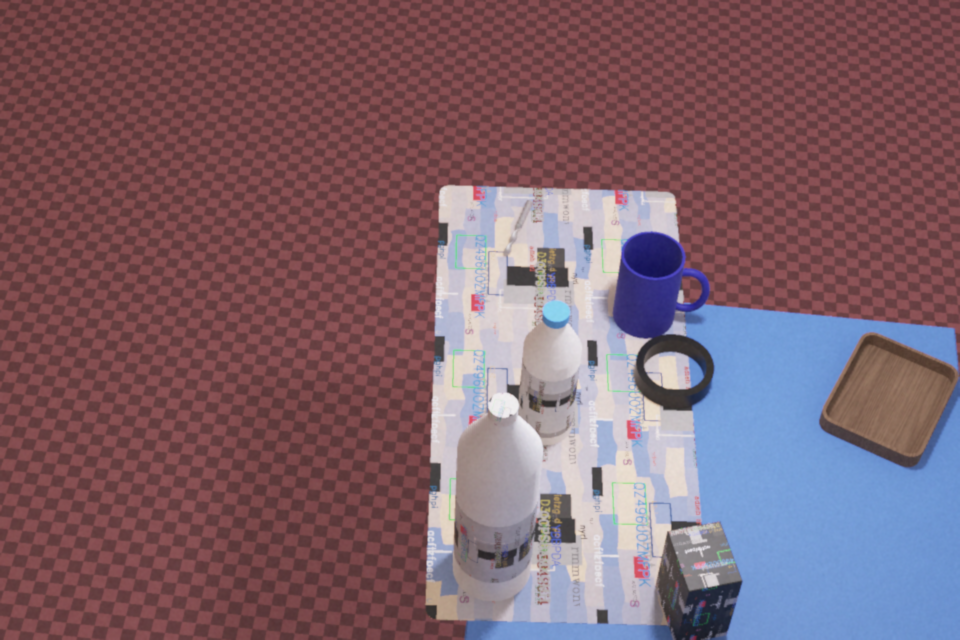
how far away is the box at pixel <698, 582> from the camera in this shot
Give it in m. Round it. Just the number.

1.8

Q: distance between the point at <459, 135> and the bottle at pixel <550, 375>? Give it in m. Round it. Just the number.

1.8

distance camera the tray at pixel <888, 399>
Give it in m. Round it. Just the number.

2.1

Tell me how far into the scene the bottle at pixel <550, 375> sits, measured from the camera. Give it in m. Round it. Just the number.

2.0

